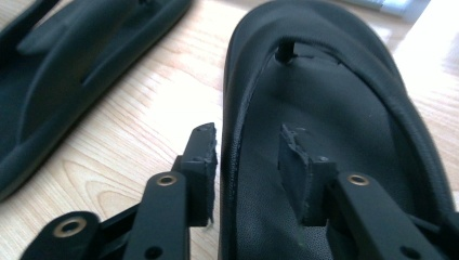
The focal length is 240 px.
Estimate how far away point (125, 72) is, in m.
0.213
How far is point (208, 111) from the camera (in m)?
0.180
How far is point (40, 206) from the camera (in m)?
0.168
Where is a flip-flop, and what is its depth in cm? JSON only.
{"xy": [66, 56], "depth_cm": 16.3}
